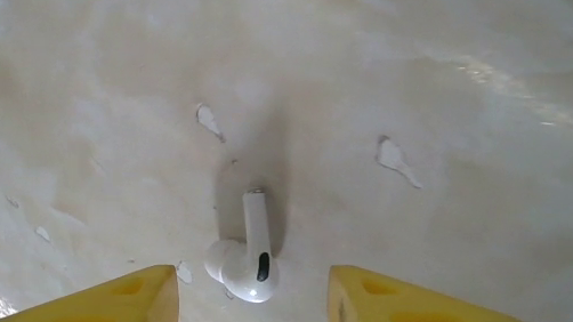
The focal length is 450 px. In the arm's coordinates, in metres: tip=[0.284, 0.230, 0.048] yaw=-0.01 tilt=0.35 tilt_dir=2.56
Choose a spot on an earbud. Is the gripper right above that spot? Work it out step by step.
Earbud: pixel (253, 252)
Where the gripper would land: (292, 205)
Error right in the image: about -0.008 m
Error up in the image: about -0.007 m
Image right, in the arm's axes = (cos(yaw), sin(yaw)) = (cos(-0.01), sin(-0.01)) = (1.000, -0.010)
Image up, in the arm's axes = (-sin(yaw), cos(yaw)) = (0.010, 1.000)
Move = error right * image right + error up * image up = -0.008 * (1.000, -0.010) + (-0.007) * (0.010, 1.000) = (-0.008, -0.007) m
New position = tip + move = (0.284, 0.230) + (-0.008, -0.007) = (0.276, 0.223) m
Length of the move = sqrt((-0.008)^2 + (-0.007)^2) = 0.011 m
Lined up (within 0.02 m)? 0.011 < 0.02, so yes
